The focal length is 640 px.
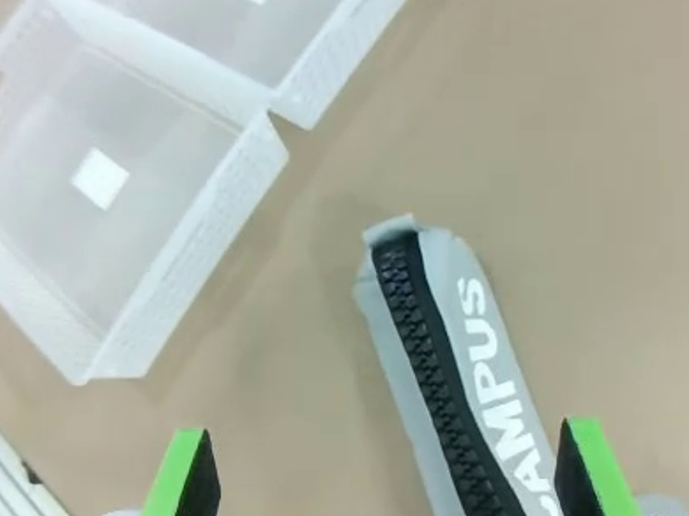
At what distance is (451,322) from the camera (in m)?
0.32

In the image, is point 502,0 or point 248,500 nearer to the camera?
point 248,500

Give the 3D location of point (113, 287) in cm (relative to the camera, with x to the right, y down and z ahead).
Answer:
(-17.4, 2.2, 46.5)

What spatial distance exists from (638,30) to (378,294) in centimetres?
26.3

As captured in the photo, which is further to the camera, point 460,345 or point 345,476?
point 345,476

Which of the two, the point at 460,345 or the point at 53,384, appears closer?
the point at 460,345

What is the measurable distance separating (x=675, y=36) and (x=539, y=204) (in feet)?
0.54

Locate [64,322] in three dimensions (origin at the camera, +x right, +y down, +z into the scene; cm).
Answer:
(-20.7, 4.7, 44.4)

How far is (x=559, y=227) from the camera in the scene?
38.7 cm

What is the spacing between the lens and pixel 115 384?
1.466ft

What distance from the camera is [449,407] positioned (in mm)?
287

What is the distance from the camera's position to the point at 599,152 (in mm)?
392

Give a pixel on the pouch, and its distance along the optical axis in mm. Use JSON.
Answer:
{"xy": [456, 386], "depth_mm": 293}

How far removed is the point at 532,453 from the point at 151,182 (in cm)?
33.5

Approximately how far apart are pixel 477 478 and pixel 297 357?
0.17 m

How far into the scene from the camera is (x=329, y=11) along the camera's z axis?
1.558 feet

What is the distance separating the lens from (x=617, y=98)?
39.7 centimetres

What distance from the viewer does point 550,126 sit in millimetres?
405
